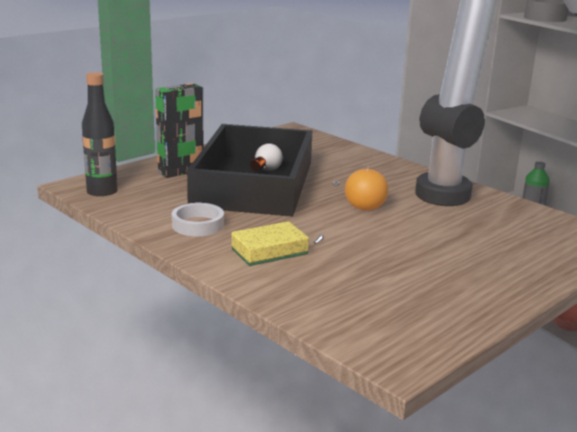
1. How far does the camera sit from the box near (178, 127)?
1.58 metres
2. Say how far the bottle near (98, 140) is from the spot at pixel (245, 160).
0.36 metres
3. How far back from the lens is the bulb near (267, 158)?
1.62 metres
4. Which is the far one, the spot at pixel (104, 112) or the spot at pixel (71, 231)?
the spot at pixel (71, 231)
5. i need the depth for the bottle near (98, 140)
1.46 metres
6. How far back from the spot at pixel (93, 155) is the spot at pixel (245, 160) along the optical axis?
0.24 metres
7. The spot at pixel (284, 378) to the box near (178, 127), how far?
0.76 metres
